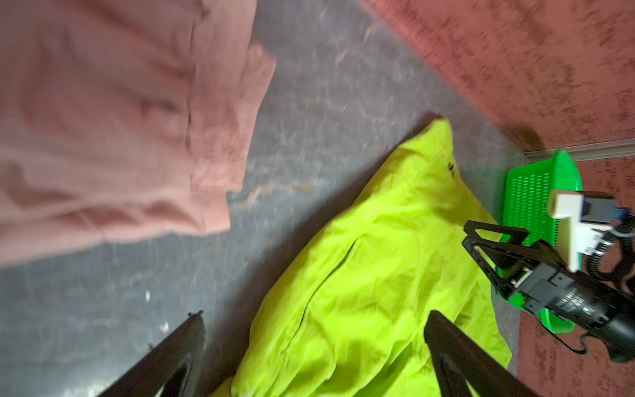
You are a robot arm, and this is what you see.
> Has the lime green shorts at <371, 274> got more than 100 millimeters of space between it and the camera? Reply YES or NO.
YES.
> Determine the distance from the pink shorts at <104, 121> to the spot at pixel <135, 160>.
32 millimeters.
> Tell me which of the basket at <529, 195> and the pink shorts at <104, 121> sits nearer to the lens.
The pink shorts.
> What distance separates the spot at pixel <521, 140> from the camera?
633 millimeters.
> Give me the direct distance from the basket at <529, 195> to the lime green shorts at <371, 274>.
471 millimeters.
